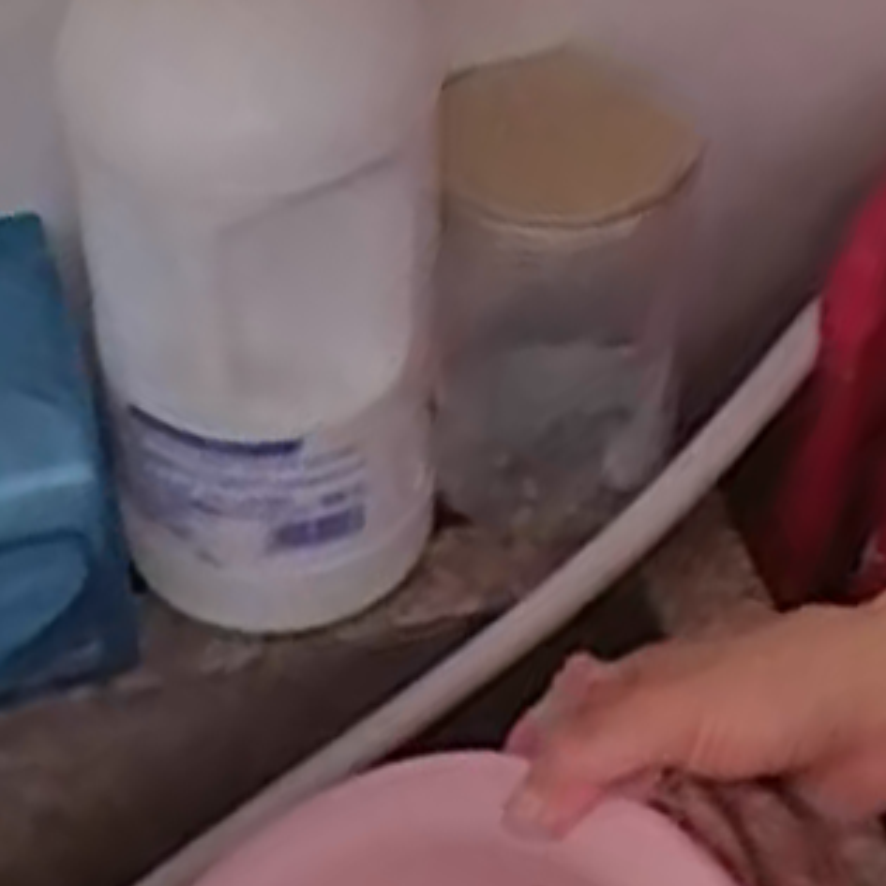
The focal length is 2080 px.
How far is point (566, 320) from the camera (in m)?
0.677
